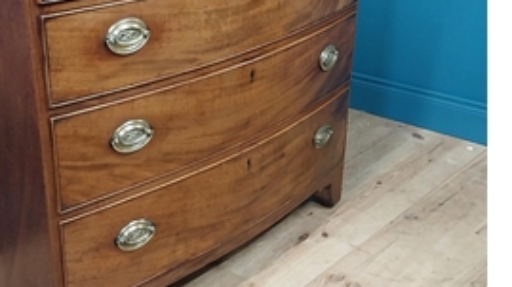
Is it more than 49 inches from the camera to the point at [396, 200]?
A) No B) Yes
B
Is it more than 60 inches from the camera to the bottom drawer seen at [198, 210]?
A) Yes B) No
A
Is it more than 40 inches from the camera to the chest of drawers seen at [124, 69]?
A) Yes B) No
A
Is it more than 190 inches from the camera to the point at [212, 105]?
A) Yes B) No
B
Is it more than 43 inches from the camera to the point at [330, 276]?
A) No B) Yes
B
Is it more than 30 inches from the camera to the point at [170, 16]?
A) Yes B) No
A
